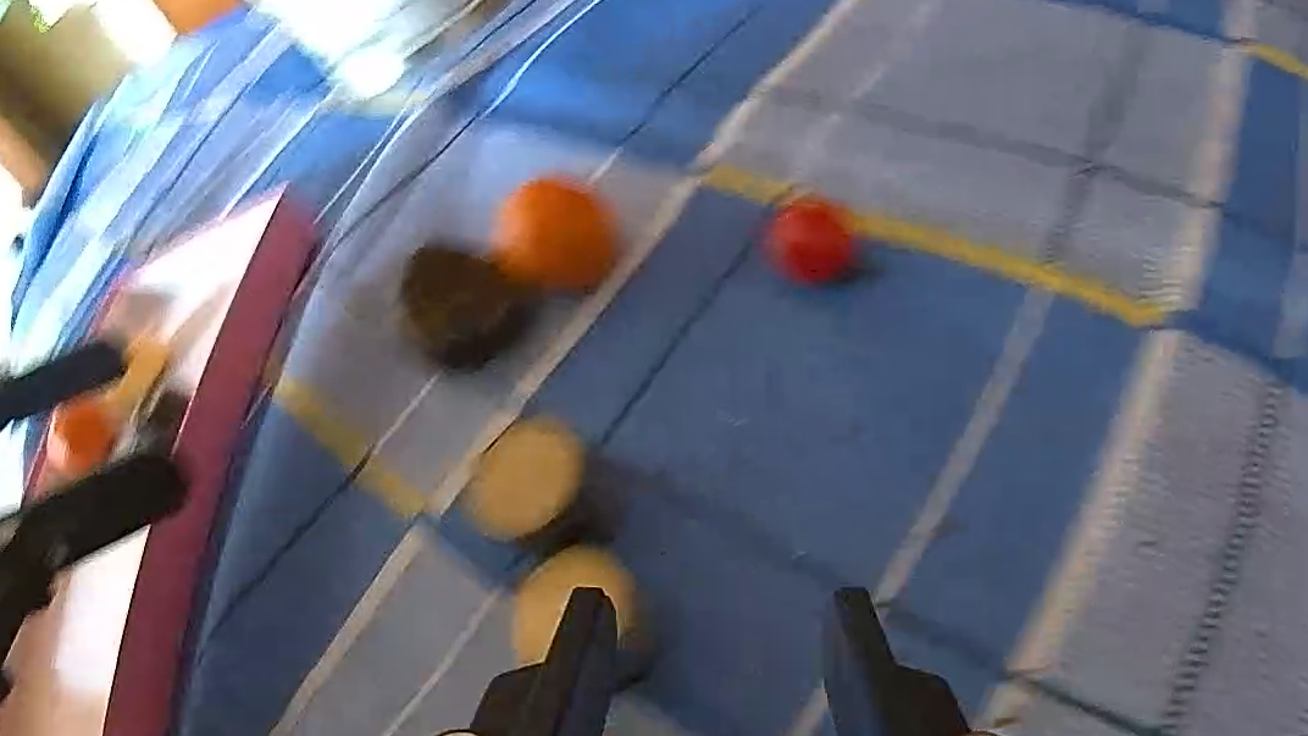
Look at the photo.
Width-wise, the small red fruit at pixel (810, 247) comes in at 27mm.
